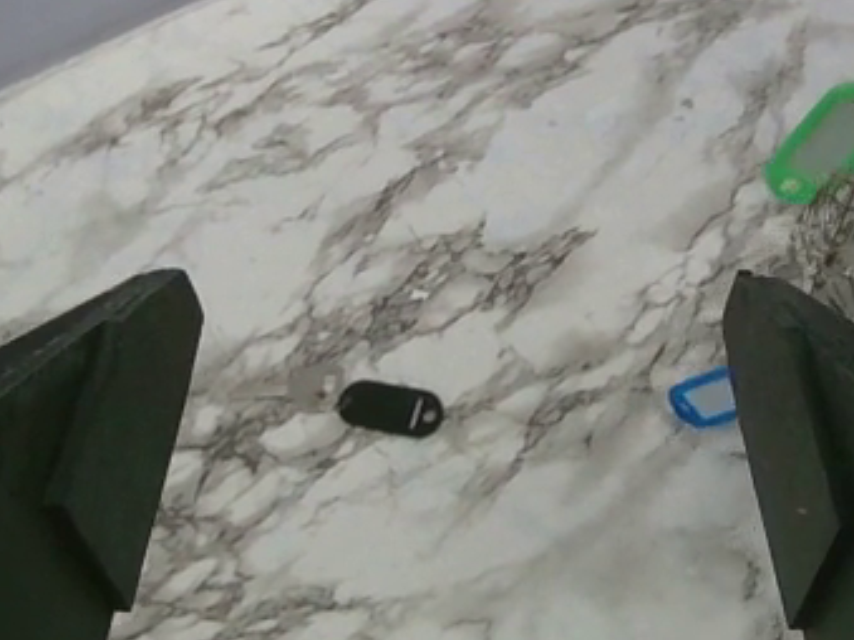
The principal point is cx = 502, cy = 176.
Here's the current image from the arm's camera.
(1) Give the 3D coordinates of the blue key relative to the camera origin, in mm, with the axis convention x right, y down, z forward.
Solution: (84, 94, 414)
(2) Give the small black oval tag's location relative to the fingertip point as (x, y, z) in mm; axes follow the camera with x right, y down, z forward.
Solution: (-43, 83, 282)
